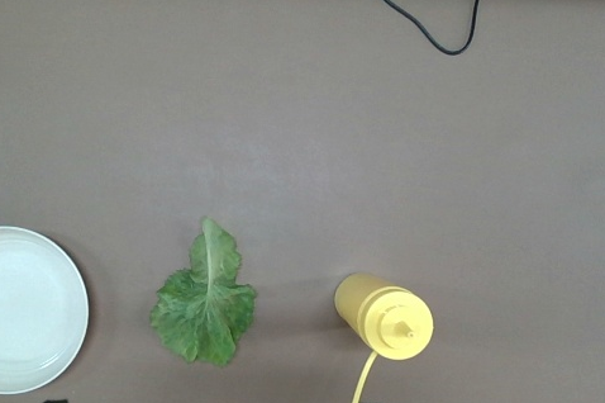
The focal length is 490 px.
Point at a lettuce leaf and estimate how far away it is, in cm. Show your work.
Location: (201, 314)
Endpoints: (177, 353), (239, 254)
Apparent size = sqrt((239 - 177)^2 + (353 - 254)^2) = 117 px
Real size: about 13.9 cm
Distance from the camera = focal length * real size / apparent size = 490 * 13.9 / 117 = 58.2 cm
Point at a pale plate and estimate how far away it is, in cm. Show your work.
Location: (4, 298)
Endpoints: (5, 227), (5, 393)
Apparent size = 393 - 227 = 166 px
Real size: about 19.8 cm
Distance from the camera = focal length * real size / apparent size = 490 * 19.8 / 166 = 58.4 cm
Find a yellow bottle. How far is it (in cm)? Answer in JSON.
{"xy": [392, 321], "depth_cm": 42.4}
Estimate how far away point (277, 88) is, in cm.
59.3
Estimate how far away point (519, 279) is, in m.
0.593
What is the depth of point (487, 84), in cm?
59.0
